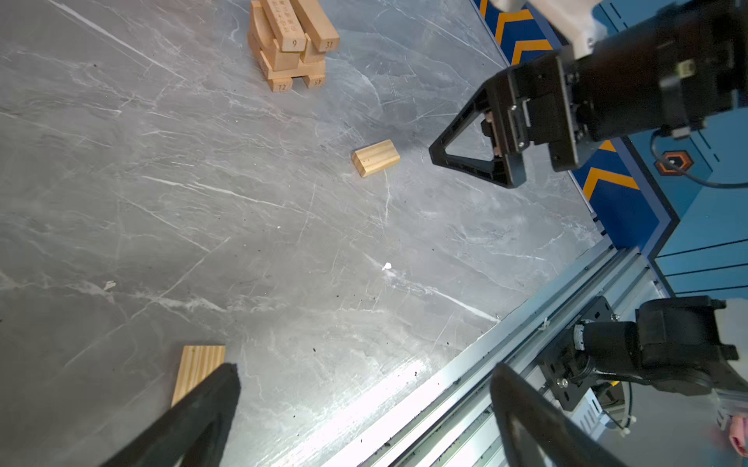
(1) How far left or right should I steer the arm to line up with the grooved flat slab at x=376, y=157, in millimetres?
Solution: 18 to the right
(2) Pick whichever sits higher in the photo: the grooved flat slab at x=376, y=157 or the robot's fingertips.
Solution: the grooved flat slab at x=376, y=157
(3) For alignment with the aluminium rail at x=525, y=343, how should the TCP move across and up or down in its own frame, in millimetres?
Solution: 222 to the right and 204 down
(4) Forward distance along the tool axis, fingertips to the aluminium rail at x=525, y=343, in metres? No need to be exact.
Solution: 0.19
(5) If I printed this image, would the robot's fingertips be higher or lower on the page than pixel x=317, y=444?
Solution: higher
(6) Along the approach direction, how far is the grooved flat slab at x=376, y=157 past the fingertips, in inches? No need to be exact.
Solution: 11
